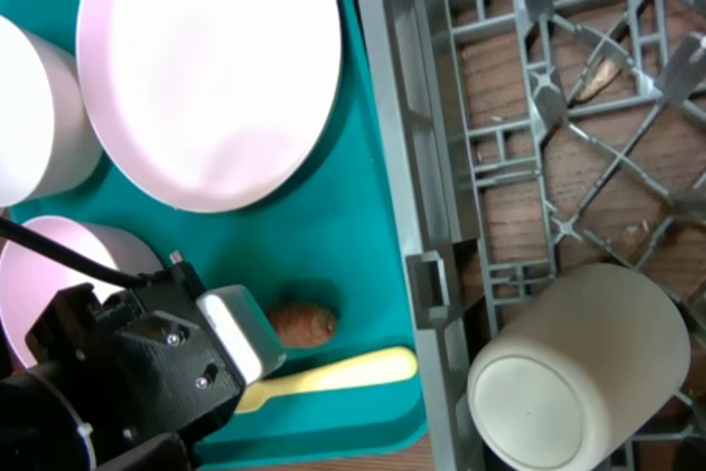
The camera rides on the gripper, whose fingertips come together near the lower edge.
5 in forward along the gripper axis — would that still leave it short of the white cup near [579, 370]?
no
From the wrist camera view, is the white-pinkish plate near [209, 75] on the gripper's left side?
yes
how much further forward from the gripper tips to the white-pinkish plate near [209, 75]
26.7 cm
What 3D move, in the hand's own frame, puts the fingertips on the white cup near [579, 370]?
right by 4.9 cm / down by 2.5 cm / forward by 6.6 cm
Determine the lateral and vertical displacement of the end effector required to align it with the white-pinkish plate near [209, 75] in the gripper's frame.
left by 13.9 cm / up by 5.6 cm
